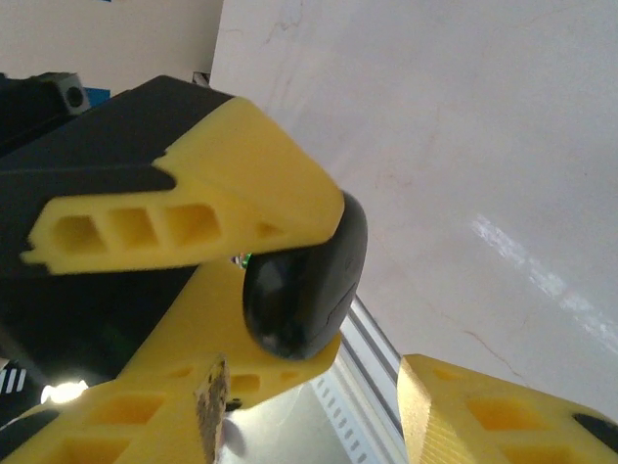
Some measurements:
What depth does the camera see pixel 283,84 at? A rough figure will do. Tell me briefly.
From the viewpoint of this photo, pixel 283,84 is 40 cm away.
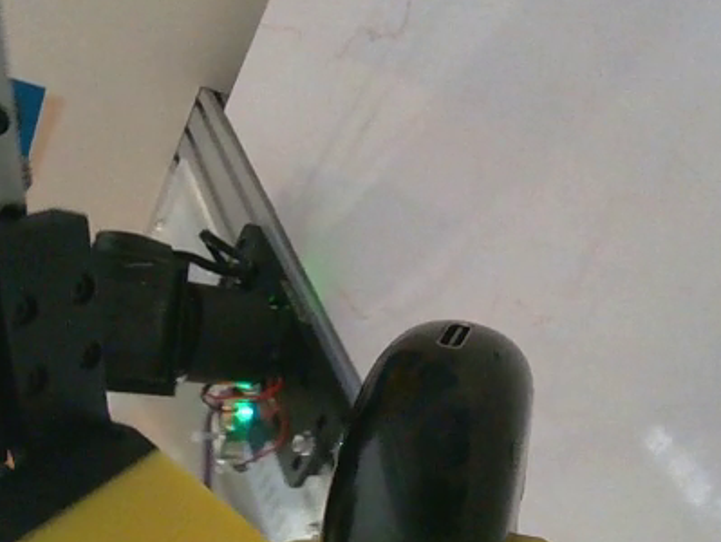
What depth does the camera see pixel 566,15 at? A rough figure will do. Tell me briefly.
From the viewpoint of this photo, pixel 566,15 is 31 cm away.
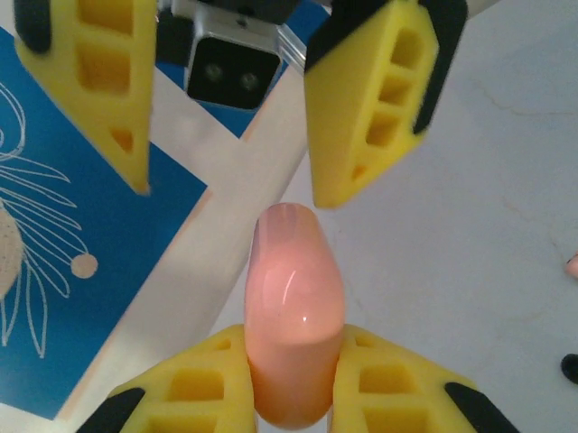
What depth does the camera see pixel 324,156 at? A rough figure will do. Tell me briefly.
From the viewpoint of this photo, pixel 324,156 is 12 cm away.
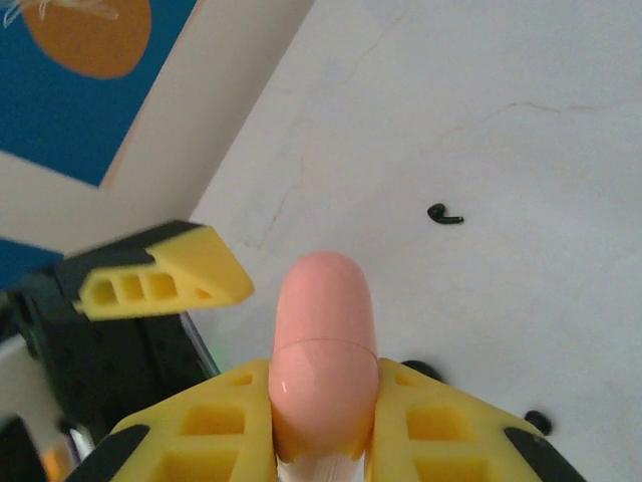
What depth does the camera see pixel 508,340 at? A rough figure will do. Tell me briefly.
From the viewpoint of this photo, pixel 508,340 is 28 cm away.
